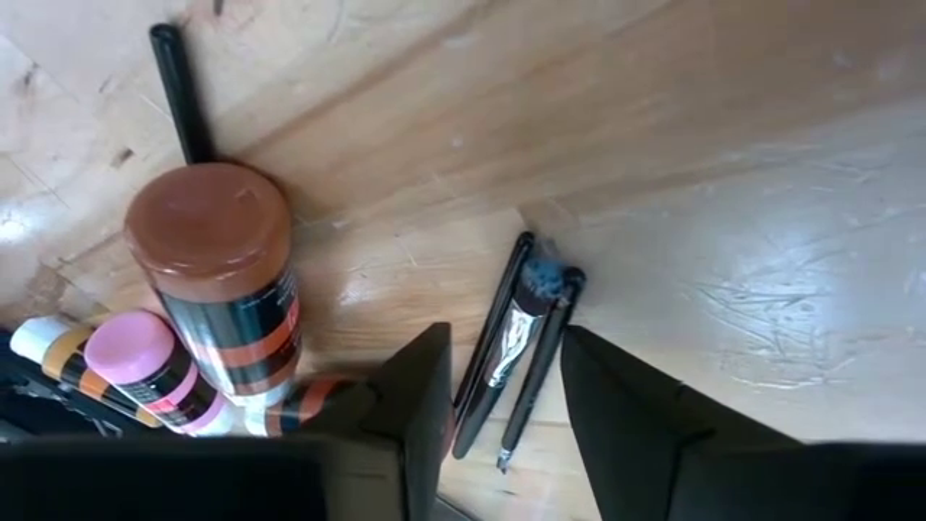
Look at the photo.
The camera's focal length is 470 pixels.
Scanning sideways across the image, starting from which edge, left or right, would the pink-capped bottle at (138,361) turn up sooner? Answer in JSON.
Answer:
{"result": "left"}
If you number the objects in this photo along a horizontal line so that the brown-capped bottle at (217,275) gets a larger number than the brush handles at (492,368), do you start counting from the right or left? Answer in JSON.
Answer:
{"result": "right"}
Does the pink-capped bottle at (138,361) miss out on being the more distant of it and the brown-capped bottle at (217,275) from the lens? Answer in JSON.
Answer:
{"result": "no"}
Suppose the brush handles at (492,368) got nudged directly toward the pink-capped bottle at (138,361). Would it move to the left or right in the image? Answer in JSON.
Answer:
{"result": "left"}
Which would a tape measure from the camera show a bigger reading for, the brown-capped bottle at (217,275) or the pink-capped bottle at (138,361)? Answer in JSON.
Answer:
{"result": "the pink-capped bottle"}
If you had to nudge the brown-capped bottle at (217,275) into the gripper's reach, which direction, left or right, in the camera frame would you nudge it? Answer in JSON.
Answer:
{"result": "right"}
